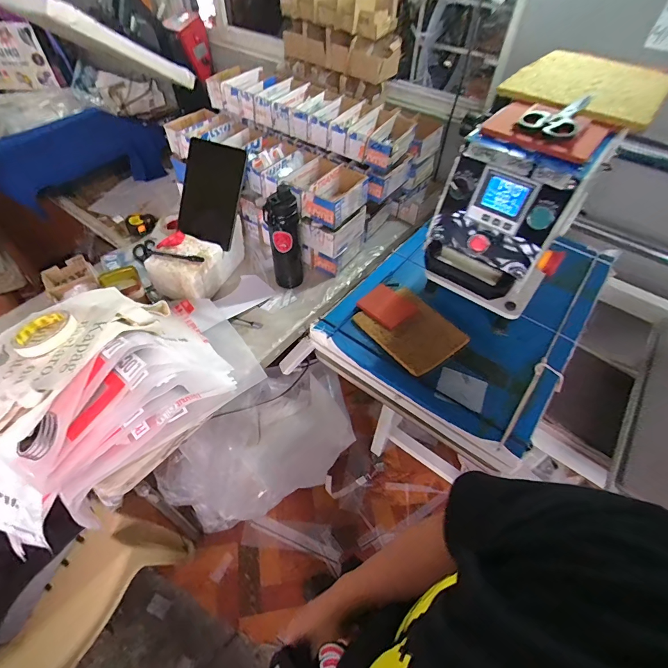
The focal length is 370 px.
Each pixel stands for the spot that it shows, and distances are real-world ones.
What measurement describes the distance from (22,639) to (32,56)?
224.4 cm

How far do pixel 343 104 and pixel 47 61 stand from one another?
1.647 meters

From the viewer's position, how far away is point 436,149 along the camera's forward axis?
3.745ft

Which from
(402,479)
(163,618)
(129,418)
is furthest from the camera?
(402,479)

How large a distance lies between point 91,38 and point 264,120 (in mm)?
593

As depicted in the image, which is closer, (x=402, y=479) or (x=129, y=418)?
(x=129, y=418)

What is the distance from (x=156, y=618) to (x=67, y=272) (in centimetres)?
106.4

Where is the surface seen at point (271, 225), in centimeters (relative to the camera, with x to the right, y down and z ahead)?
(-14.8, -25.8, 87.2)

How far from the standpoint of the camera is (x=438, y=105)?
1.114 meters

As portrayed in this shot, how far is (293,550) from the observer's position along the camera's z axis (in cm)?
125.9

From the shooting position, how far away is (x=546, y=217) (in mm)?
461

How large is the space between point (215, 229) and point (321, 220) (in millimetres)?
274

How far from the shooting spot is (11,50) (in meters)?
1.665

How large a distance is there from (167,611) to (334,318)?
1128mm

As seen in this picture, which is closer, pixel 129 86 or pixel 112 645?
pixel 112 645

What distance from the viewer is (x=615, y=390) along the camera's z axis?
0.879m

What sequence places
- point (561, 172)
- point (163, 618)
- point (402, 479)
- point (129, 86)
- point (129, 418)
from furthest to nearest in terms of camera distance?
1. point (129, 86)
2. point (402, 479)
3. point (163, 618)
4. point (129, 418)
5. point (561, 172)

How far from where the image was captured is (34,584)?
84.1 centimetres

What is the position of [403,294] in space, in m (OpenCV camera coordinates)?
(0.139, -0.079, 0.733)

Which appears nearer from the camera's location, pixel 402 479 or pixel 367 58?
pixel 367 58

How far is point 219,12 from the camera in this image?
139.4 cm

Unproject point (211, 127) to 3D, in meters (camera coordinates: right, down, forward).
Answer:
(-0.366, -0.617, 1.095)

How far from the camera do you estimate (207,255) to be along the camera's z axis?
912 mm
